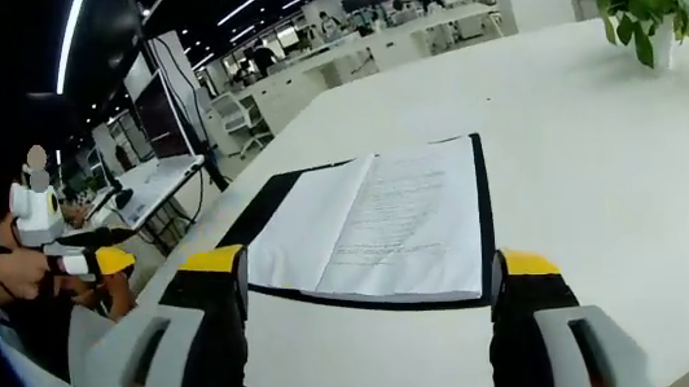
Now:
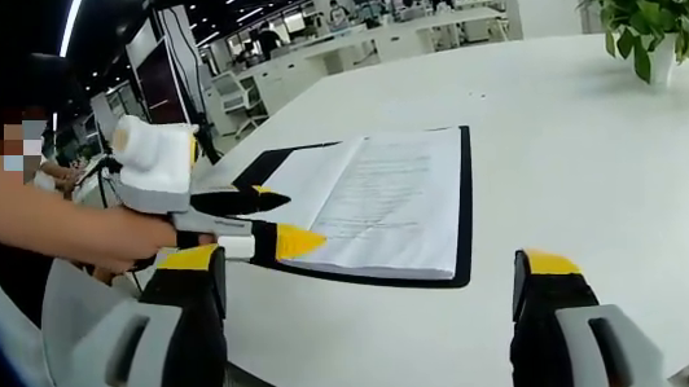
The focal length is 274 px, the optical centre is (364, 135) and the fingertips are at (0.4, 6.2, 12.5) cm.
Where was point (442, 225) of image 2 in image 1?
[465, 243]
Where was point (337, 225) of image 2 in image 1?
[357, 252]
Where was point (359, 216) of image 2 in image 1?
[379, 241]
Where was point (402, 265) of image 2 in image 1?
[428, 290]
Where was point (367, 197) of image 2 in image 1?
[384, 220]
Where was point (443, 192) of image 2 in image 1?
[461, 208]
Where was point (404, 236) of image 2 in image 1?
[427, 258]
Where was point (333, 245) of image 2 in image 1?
[356, 273]
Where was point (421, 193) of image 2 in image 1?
[439, 211]
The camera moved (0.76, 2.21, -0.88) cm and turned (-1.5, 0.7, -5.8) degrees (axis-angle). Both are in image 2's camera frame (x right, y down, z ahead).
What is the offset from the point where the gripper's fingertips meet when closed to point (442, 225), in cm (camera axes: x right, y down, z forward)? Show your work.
Same point in image 1: (465, 243)
Lens distortion: too large to triangulate
Estimated depth ≈ 27.6 cm
Right of the camera ≈ 8.4 cm
Down from the camera ≈ 9.8 cm
Offset = (right, down, depth) - fingertips = (8.4, 9.8, 27.6) - (0.4, 6.2, 12.5) = (8.0, 3.6, 15.1) cm
Between the fingers? no
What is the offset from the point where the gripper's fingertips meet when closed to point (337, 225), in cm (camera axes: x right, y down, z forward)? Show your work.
Same point in image 1: (357, 252)
Lens distortion: too large to triangulate
Estimated depth ≈ 33.0 cm
Right of the camera ≈ -3.4 cm
Down from the camera ≈ 11.4 cm
Offset = (right, down, depth) - fingertips = (-3.4, 11.4, 33.0) - (0.4, 6.2, 12.5) = (-3.8, 5.2, 20.5) cm
Between the fingers? no
